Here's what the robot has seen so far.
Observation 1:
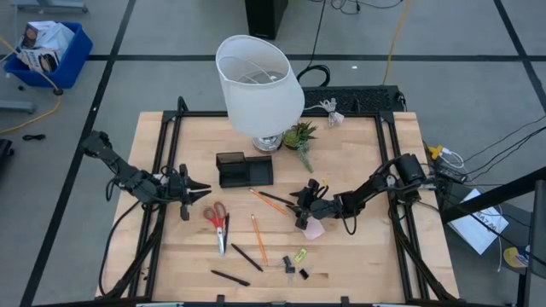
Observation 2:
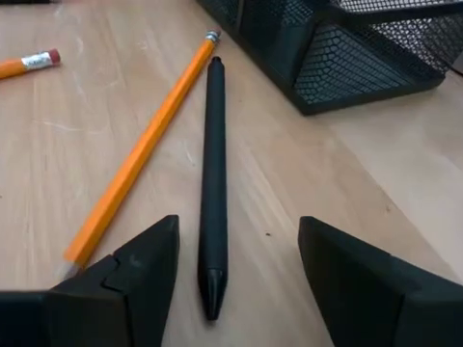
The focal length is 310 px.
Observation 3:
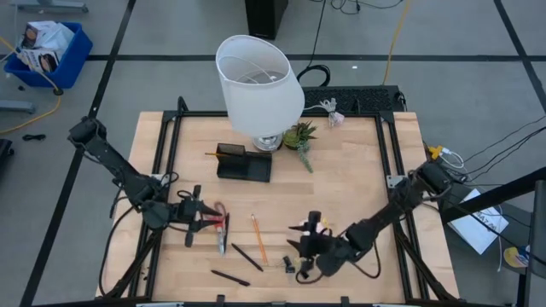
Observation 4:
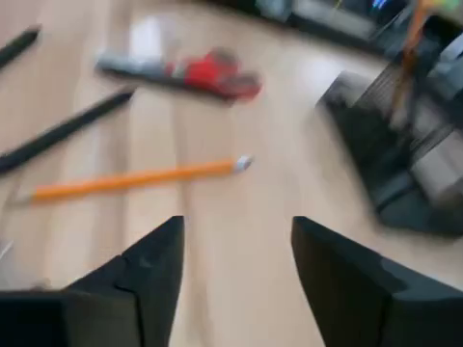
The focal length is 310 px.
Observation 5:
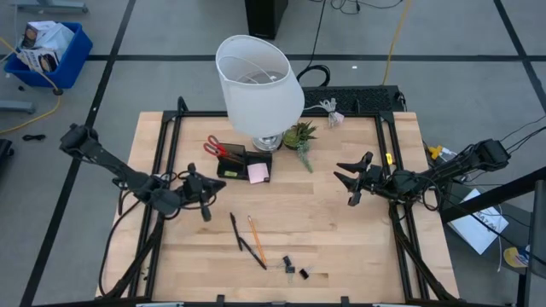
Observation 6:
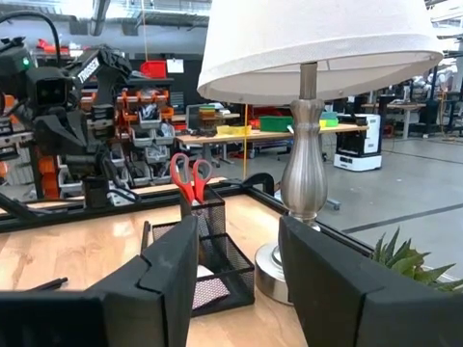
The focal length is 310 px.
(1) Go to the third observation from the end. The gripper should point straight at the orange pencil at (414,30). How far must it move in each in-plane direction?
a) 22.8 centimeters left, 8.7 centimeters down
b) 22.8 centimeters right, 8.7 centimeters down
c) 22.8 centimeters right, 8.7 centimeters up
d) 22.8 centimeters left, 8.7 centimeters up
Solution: c
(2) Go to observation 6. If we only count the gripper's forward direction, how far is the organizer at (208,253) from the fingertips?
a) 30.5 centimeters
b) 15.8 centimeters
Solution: a
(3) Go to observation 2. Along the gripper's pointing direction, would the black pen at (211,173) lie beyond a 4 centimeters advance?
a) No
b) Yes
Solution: a
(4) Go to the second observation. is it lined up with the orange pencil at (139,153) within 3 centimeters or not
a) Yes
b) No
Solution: b
